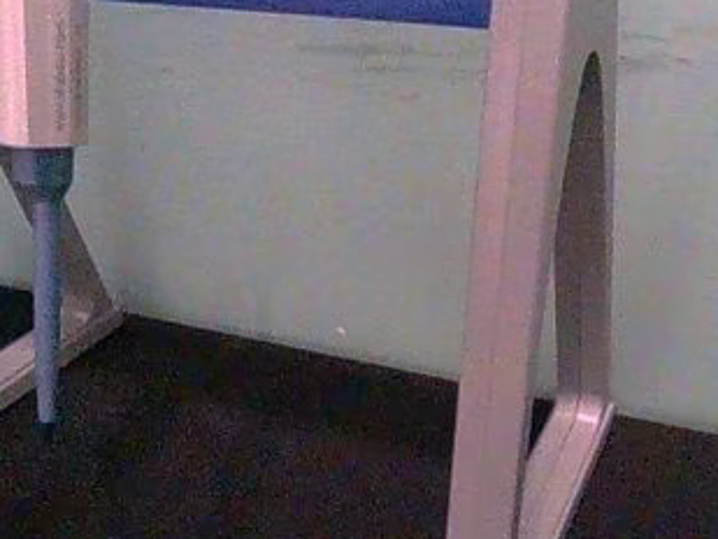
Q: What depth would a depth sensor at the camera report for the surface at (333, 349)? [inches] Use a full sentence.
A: The surface at (333, 349) has a depth from the camera of 19.4 inches.
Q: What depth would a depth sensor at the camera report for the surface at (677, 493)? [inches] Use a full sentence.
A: The surface at (677, 493) has a depth from the camera of 14.7 inches.
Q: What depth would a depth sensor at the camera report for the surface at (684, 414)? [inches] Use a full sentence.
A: The surface at (684, 414) has a depth from the camera of 16.3 inches.
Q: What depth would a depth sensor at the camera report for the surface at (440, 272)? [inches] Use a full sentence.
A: The surface at (440, 272) has a depth from the camera of 17.5 inches.
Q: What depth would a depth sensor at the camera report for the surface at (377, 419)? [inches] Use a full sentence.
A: The surface at (377, 419) has a depth from the camera of 17.1 inches.
